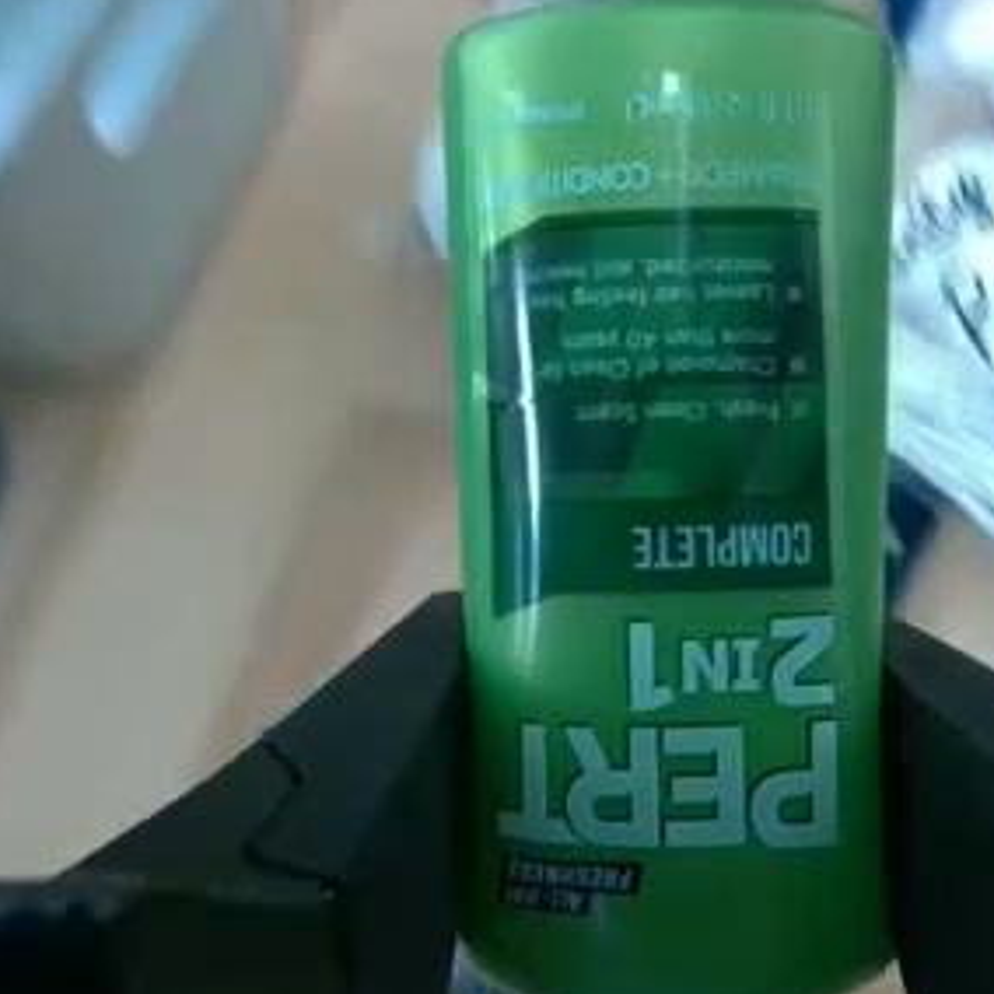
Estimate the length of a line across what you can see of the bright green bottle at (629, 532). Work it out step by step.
Actual span: about 3.1 cm
Endpoints: (463, 532), (876, 532)
Apparent span = 876 - 463 = 413 px
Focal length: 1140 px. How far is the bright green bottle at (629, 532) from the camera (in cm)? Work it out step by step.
Depth = focal length * actual span / apparent span = 1140 * 3.1 / 413 = 8.6 cm
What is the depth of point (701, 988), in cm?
8.1
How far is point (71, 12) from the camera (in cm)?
21.6
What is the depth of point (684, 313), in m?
0.082
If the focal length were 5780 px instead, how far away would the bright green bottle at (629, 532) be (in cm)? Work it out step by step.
Depth = focal length * actual span / apparent span = 5780 * 3.1 / 413 = 43.4 cm
